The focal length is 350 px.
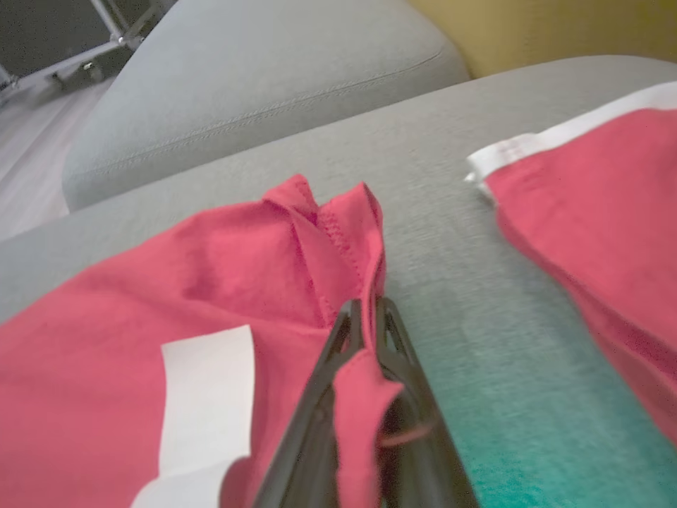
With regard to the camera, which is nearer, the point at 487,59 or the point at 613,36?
the point at 613,36

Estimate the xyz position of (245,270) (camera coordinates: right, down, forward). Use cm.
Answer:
(-3.1, 0.6, 11.7)

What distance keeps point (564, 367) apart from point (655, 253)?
4.3 centimetres

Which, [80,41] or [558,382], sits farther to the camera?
[80,41]

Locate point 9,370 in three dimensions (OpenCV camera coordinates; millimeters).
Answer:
(-121, 43, 128)

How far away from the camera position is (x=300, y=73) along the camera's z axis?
1.410ft

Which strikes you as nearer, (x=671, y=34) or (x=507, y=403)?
(x=507, y=403)

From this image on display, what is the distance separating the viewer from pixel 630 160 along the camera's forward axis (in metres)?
0.109

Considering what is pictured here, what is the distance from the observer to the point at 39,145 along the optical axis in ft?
5.528

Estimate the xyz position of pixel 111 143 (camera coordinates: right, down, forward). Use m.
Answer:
(-0.274, -0.133, 0.446)

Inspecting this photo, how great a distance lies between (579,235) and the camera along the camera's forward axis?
0.101 meters

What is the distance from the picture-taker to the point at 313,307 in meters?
0.111

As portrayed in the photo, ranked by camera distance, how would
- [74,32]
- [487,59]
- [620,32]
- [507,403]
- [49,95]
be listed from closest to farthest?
[507,403] → [620,32] → [487,59] → [74,32] → [49,95]

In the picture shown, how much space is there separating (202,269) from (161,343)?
28 millimetres

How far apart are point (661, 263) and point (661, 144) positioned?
52 millimetres

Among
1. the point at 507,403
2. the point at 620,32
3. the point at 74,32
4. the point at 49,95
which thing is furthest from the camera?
the point at 49,95

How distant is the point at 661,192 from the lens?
3.91 inches

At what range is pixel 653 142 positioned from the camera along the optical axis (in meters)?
0.109

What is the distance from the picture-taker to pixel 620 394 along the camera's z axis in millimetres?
94

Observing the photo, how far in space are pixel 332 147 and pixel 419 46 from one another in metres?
0.272

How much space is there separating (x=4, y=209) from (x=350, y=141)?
5.302 ft

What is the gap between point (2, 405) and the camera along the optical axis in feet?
0.399

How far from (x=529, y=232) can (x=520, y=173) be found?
2.7 cm
